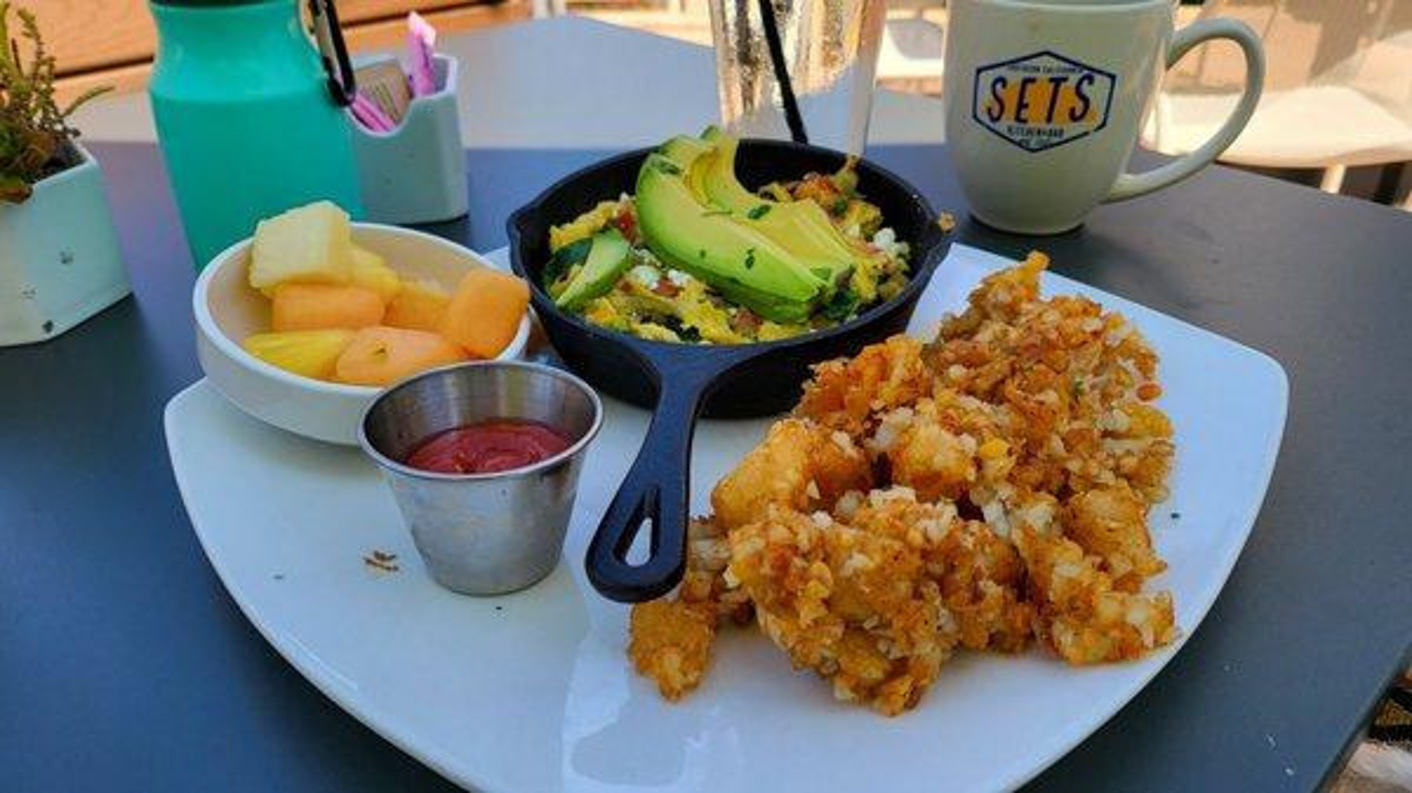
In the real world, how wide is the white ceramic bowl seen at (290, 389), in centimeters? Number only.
9.8
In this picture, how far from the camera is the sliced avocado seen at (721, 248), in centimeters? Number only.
59.8
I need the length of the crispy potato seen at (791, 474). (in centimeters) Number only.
4.4
